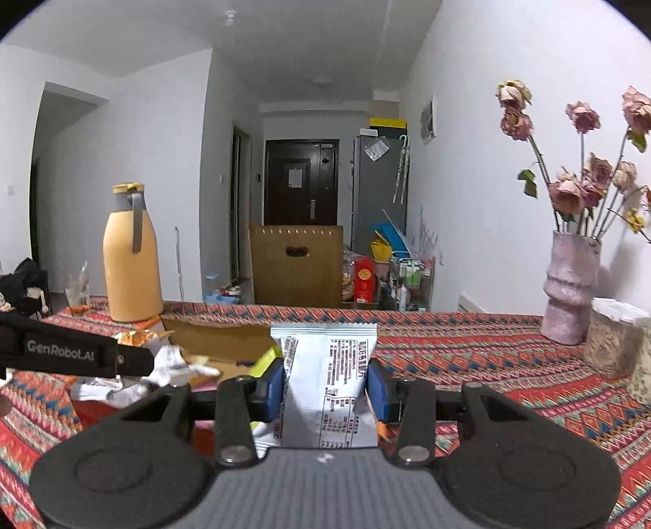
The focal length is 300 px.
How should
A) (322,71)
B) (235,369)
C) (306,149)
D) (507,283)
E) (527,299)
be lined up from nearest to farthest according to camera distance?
(235,369), (527,299), (507,283), (322,71), (306,149)

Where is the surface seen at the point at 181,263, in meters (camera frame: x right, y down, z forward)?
(-1.424, -0.294, 2.726)

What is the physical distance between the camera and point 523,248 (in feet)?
2.98

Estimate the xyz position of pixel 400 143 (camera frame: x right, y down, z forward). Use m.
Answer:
(0.749, -1.542, 2.763)

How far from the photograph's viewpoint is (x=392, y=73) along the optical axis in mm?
2616

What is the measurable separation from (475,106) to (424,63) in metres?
1.21

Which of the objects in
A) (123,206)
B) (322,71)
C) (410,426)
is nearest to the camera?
(410,426)

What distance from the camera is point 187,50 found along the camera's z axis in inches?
80.20

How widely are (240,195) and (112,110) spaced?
2.11 metres

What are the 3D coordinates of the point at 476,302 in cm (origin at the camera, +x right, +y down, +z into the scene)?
(71.1, 4.3, 131.6)

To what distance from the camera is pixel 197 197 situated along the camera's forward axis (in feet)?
8.39

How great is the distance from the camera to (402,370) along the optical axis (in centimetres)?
44.5

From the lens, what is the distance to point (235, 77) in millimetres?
2840

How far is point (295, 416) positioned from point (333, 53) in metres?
3.38

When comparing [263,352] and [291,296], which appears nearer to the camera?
[263,352]

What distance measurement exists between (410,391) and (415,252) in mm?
2574

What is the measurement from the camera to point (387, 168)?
112.17 inches

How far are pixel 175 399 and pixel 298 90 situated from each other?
4464mm

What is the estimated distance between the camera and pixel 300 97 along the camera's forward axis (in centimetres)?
379.0

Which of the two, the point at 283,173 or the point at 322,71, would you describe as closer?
the point at 322,71

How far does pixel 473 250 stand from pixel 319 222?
3.62 m

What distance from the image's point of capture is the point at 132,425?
5.8cm

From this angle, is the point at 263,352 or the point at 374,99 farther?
the point at 374,99
